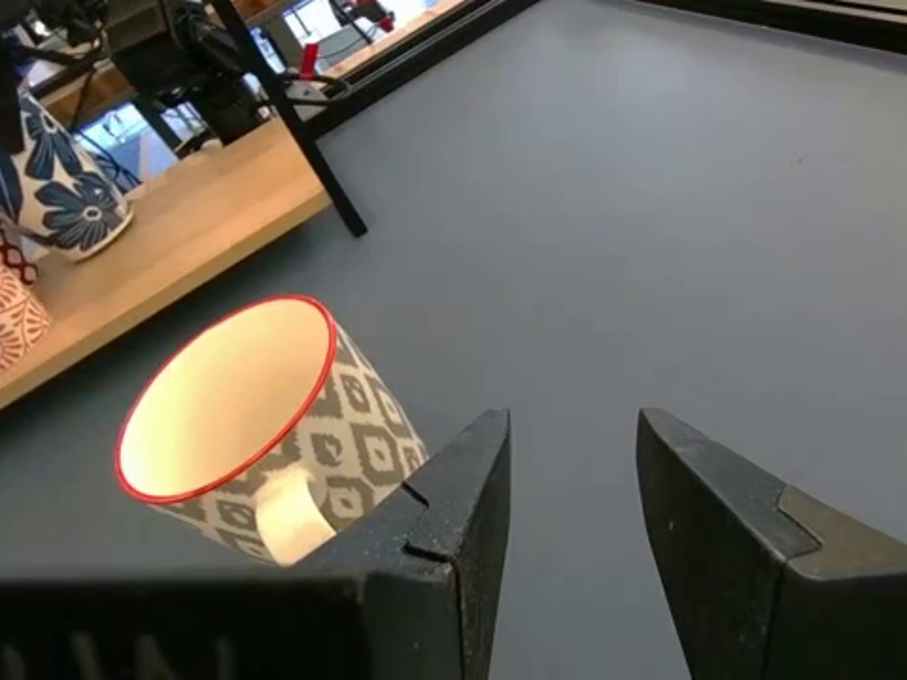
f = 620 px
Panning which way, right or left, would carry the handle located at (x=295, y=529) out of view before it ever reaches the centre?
right
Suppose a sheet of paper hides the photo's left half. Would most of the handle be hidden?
yes
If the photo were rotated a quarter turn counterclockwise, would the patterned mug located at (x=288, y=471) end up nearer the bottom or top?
bottom
